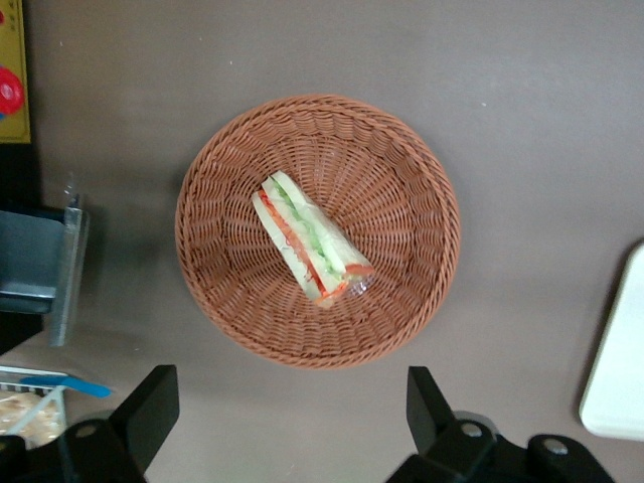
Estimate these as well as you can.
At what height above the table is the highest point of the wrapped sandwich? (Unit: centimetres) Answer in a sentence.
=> It reaches 13.0 cm.
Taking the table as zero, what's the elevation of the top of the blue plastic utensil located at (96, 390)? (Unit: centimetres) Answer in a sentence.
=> It reaches 2.0 cm.
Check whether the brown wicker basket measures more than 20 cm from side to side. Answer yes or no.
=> yes
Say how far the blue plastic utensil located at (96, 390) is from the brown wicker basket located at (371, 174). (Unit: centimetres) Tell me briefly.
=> About 47.4 cm.
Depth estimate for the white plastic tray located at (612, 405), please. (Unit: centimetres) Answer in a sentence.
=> It's 49.2 cm away.
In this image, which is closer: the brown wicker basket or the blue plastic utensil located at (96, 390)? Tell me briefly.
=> the brown wicker basket
